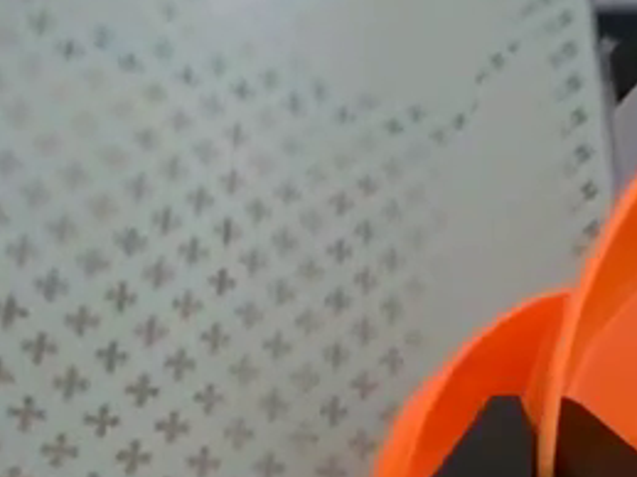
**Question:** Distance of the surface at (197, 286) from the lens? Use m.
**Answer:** Around 0.22 m.

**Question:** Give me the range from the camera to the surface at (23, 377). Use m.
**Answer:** Around 0.19 m.

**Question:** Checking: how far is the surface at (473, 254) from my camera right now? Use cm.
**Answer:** Around 24 cm.

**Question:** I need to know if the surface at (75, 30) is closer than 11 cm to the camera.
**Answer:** No.

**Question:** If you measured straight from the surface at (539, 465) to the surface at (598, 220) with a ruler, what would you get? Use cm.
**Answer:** Around 20 cm.

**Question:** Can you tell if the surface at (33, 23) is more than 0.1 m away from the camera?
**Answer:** Yes.

